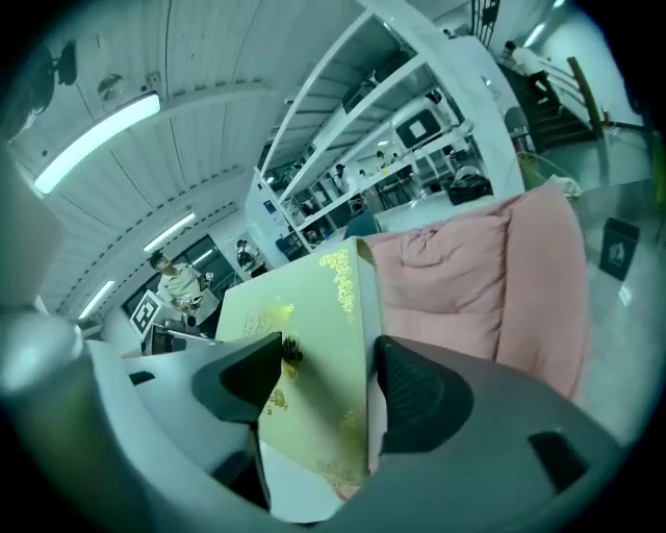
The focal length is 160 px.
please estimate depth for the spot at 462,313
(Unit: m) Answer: 0.30
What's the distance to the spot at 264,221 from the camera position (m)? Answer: 4.81
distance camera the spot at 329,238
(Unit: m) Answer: 2.10
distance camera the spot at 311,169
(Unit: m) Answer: 1.36
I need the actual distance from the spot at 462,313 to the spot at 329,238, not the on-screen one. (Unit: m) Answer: 1.87
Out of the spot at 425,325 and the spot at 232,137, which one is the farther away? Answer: spot at 232,137
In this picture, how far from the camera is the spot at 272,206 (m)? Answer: 5.07
